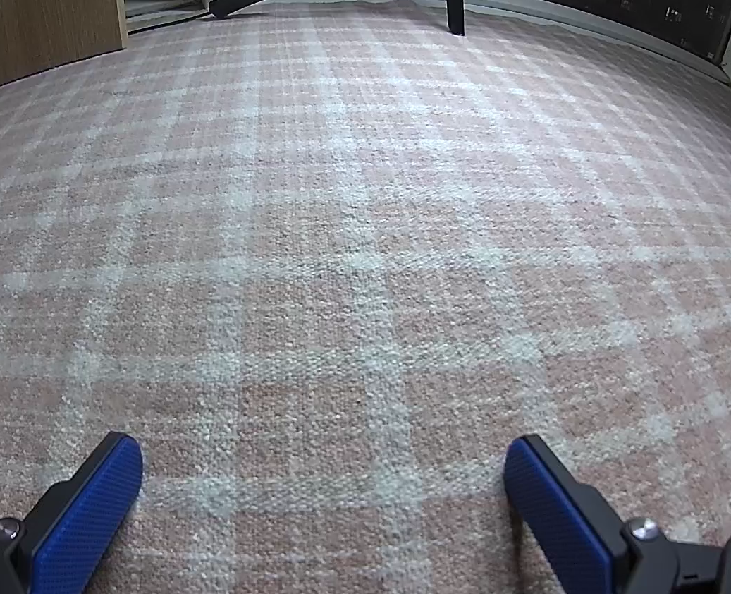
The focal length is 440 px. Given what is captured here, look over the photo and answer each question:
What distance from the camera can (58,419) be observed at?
0.403 feet

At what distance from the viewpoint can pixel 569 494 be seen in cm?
8.3

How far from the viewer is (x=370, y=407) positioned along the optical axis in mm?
139

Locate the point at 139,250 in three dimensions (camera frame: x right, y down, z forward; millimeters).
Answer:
(-99, -22, 173)

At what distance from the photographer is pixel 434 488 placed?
123mm

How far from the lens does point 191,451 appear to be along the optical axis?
123 millimetres

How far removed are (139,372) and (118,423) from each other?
2.1cm

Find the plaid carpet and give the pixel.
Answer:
(321, 236)

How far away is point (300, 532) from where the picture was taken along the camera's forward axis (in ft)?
0.37

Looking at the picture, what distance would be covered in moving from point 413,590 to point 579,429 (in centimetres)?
7.9

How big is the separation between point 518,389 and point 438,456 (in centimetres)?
3.9

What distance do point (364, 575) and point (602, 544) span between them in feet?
0.23

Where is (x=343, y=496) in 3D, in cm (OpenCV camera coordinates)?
(-0.6, 6.0, 12.1)

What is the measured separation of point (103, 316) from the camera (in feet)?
0.49

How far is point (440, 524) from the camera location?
11.6 centimetres
